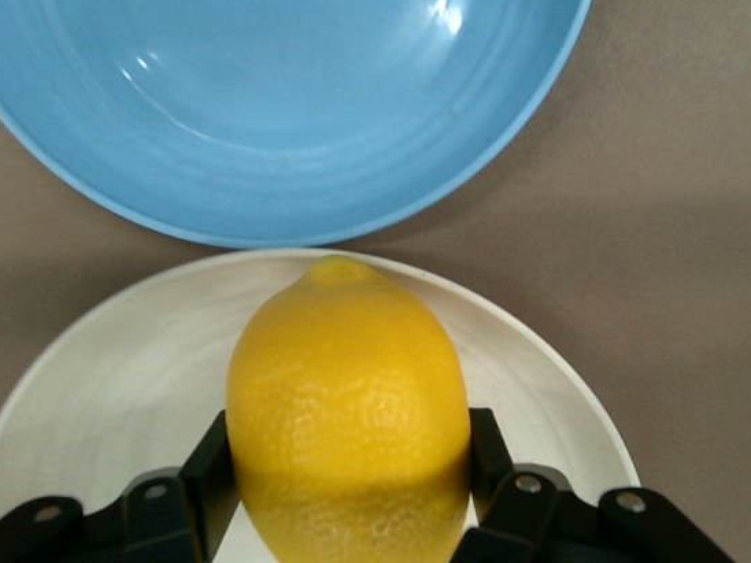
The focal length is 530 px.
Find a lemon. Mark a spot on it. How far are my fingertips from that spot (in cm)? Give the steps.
Where the fingertips would meet: pixel (356, 429), depth: about 16.4 cm
Lemon: pixel (350, 422), depth: about 12.2 cm
Ahead = object depth - fingertip depth = 12.2 - 16.4 = -4.2 cm
Right of the fingertips: about 0.1 cm
Down from the fingertips: about -1.7 cm
Straight-line distance = sqrt(ahead^2 + right^2 + down^2) = sqrt((-4.2)^2 + 0.1^2 + (-1.7)^2) = 4.5 cm
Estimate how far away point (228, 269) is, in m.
0.159
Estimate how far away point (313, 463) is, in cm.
12.2
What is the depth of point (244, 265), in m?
0.159
